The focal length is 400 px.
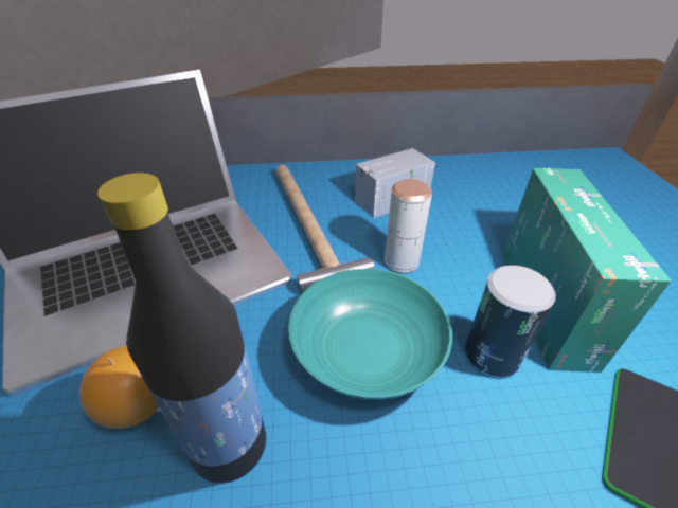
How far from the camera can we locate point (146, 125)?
0.62 m

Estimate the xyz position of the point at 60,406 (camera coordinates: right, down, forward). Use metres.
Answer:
(-0.303, 0.167, 0.437)

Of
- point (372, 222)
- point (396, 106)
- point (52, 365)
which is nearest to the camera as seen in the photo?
point (52, 365)

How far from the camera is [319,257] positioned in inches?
23.66

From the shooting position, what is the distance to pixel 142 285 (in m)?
0.24

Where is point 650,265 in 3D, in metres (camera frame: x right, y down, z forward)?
(0.302, 0.011, 0.389)

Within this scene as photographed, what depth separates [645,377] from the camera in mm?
459

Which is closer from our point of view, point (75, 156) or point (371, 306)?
point (371, 306)

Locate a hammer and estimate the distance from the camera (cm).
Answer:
[315,236], 62.7 cm

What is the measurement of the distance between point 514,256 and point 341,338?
285 millimetres

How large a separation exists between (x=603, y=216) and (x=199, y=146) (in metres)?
0.59

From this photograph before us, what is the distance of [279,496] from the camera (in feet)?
1.22

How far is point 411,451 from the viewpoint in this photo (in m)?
0.40

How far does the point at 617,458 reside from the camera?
390 mm

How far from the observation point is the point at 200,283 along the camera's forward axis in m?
0.26

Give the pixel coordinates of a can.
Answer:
(407,224)

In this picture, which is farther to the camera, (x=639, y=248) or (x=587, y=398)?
(x=587, y=398)

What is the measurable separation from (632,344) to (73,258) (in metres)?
0.78

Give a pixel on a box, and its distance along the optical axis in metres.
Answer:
[582, 269], 0.411 metres

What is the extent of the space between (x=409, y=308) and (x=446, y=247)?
0.17m
